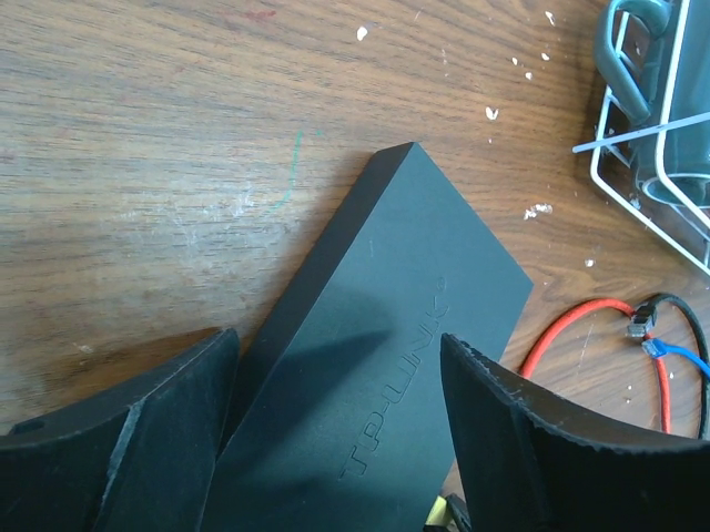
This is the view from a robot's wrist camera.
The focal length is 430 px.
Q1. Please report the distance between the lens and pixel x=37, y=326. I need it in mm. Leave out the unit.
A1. 120

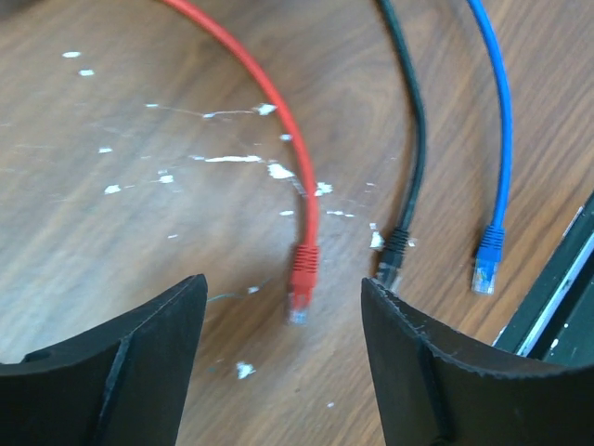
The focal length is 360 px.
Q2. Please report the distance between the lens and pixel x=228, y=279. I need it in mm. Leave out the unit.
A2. 191

